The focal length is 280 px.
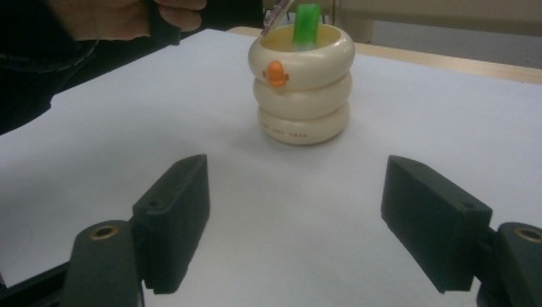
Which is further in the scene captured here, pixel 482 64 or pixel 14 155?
pixel 482 64

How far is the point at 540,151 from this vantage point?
0.256 m

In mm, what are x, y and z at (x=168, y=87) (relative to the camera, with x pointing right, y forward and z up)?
(-161, 437, 106)

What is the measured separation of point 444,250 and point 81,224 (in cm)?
28.1

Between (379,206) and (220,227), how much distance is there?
132 millimetres

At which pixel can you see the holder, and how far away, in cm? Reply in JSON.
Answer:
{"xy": [302, 87], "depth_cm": 24.6}

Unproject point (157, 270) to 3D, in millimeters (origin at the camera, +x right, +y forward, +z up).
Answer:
(-29, 71, -30)

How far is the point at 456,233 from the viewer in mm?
67

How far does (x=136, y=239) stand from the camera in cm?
6.8

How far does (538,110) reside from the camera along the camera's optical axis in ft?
0.986

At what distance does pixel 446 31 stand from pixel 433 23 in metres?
0.988

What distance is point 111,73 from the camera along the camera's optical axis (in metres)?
0.504

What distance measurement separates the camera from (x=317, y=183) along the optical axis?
25.5cm

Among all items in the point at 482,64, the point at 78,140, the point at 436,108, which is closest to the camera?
the point at 436,108

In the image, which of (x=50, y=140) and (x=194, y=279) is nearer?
(x=194, y=279)

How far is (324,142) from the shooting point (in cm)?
29.7

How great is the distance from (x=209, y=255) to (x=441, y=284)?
0.566 feet

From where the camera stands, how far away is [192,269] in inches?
8.06
